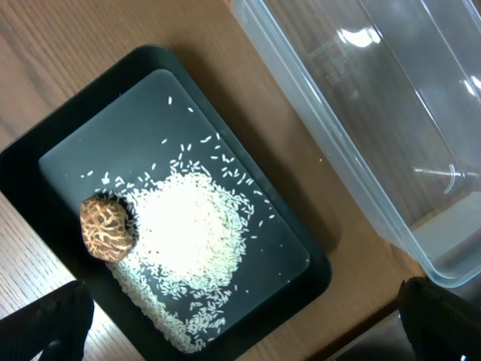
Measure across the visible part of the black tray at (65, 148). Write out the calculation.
Physical span ≈ 28.5 cm
Edges: (70, 100), (255, 342)
Span in the image = √((255 - 70)² + (342 - 100)²) = 305 px
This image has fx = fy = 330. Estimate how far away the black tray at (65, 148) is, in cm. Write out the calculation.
Distance = focal length × physical span / span in the image = 330 × 28.5 / 305 = 30.8 cm
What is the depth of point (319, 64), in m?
0.322
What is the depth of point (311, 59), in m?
0.321
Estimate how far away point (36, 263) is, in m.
0.318
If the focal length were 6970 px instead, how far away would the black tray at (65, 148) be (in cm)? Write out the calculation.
Distance = focal length × physical span / span in the image = 6970 × 28.5 / 305 = 651.3 cm
